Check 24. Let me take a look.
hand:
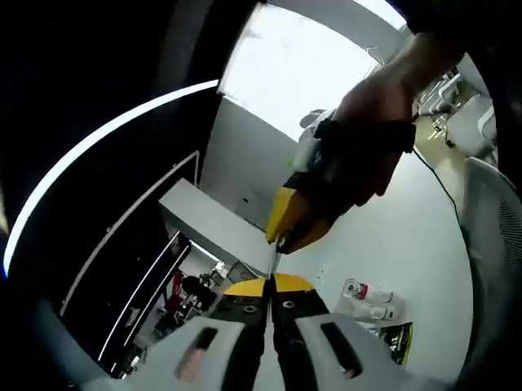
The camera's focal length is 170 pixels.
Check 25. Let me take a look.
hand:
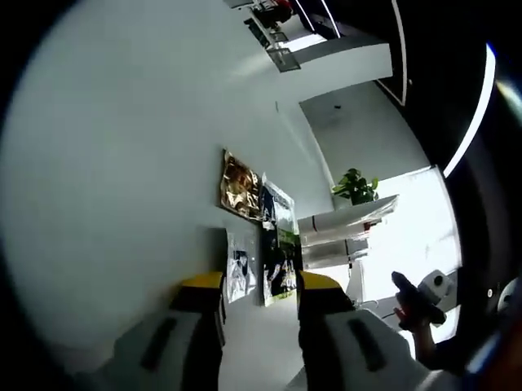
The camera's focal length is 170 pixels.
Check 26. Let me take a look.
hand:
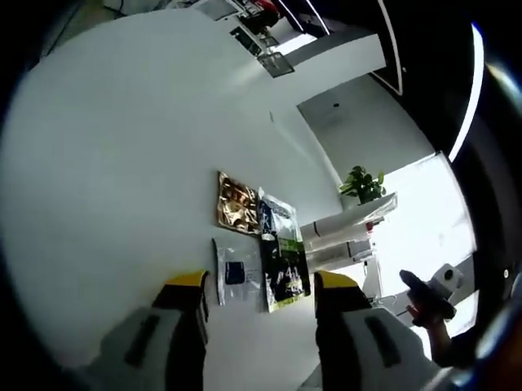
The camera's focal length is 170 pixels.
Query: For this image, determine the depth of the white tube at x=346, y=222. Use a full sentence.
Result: The white tube at x=346, y=222 lies at roughly 0.26 metres from the camera.
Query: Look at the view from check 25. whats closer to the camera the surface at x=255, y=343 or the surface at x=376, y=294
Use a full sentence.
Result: Comparing the surface at x=255, y=343 and the surface at x=376, y=294, the smaller distance from the camera belongs to the surface at x=255, y=343.
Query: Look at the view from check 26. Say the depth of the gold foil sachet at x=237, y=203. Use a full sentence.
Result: The gold foil sachet at x=237, y=203 lies at roughly 0.19 metres from the camera.
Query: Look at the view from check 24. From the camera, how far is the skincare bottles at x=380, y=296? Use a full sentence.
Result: From where the picture was taken, the skincare bottles at x=380, y=296 is about 0.25 metres away.
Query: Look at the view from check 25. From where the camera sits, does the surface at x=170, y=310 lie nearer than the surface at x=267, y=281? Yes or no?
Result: yes
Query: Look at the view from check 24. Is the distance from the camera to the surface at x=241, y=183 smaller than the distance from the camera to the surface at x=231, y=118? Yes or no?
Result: no
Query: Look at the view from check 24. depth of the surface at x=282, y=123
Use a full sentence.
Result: From the lens, the surface at x=282, y=123 is about 2.47 metres away.
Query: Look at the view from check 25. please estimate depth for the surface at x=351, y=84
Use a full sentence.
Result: Measured from the camera, the surface at x=351, y=84 is 2.24 metres away.
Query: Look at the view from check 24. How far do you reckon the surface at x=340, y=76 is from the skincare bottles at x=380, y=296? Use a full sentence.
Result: The straight-line distance between the surface at x=340, y=76 and the skincare bottles at x=380, y=296 is 2.38 metres.
